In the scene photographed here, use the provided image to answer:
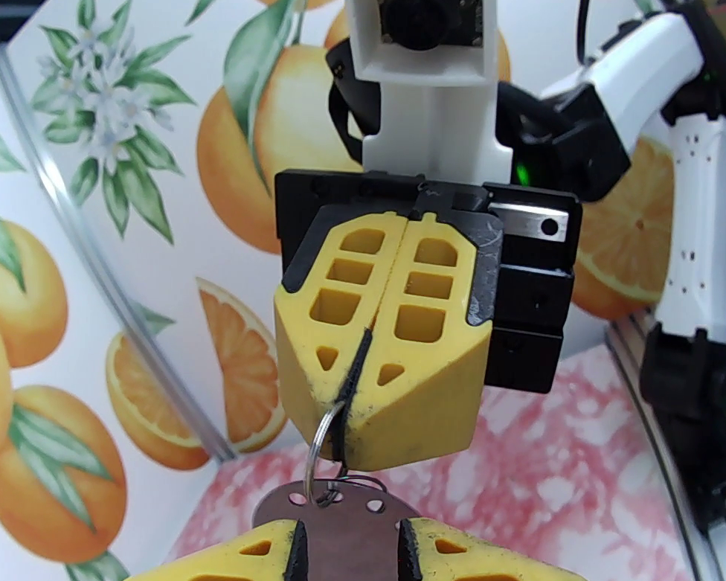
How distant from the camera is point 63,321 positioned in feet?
2.322

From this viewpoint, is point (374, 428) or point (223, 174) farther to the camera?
point (223, 174)

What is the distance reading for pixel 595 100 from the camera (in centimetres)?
24.9

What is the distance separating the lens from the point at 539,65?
575mm

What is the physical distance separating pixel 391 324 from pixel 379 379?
14 millimetres

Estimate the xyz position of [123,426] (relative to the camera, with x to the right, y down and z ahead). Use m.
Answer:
(-0.396, 0.226, 0.742)

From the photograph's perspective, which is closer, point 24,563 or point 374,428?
point 374,428

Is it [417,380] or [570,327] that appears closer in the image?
[417,380]

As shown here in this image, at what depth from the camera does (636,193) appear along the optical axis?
2.011 feet

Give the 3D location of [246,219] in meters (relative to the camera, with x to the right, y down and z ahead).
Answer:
(-0.173, -0.106, 0.736)

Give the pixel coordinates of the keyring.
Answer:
(311, 470)

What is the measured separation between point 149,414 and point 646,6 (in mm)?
1016

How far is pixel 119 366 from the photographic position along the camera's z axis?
0.788 m

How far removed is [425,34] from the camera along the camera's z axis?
0.378 feet

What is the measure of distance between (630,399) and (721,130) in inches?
13.52

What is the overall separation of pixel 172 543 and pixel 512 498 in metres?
0.570

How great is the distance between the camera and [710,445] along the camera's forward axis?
0.368 metres

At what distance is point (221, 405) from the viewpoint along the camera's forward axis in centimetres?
88.9
